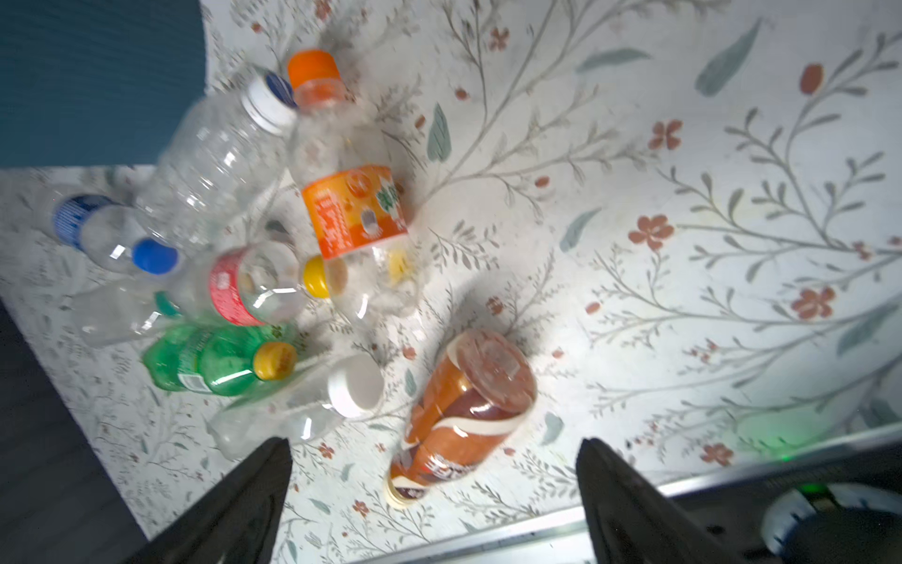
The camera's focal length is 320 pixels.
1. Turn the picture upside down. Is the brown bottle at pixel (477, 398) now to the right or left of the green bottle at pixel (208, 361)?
left
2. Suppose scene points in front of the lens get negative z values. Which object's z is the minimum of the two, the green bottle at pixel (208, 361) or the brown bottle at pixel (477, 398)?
the green bottle
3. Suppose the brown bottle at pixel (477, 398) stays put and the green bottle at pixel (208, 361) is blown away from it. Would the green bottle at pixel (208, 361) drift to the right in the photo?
no
